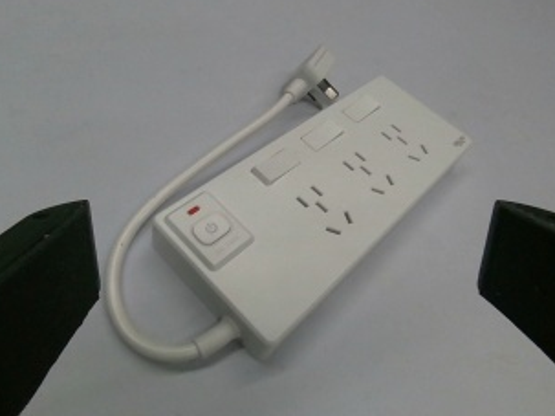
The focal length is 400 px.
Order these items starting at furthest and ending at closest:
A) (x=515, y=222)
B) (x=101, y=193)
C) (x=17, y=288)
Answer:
(x=101, y=193)
(x=515, y=222)
(x=17, y=288)

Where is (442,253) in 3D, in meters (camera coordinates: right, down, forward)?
(0.104, 0.029, 0.256)

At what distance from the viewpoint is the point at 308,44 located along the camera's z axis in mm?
357

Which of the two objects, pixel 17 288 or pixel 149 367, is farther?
pixel 149 367

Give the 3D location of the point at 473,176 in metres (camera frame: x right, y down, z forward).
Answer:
(0.147, -0.023, 0.304)

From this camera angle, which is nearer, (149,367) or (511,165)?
(149,367)

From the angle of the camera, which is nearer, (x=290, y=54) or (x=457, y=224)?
(x=457, y=224)

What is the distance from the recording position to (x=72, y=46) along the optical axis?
0.947ft

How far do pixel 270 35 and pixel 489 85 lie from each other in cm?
21.2

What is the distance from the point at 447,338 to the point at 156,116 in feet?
0.75

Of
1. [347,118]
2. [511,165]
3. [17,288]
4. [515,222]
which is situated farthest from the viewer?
[511,165]

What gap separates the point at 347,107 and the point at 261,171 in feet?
0.30

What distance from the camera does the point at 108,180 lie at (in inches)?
9.12

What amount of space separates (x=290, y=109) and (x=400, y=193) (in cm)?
11.0

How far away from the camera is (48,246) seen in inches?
2.86

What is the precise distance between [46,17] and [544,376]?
414 mm

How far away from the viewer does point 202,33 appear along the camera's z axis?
332mm

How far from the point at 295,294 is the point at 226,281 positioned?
0.110 ft

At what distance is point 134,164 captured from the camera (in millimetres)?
242

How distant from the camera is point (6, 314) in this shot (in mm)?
62

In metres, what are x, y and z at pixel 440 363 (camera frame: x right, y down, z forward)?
(0.087, 0.083, 0.214)

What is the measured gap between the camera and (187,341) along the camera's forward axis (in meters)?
0.19

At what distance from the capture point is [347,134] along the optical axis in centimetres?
26.2
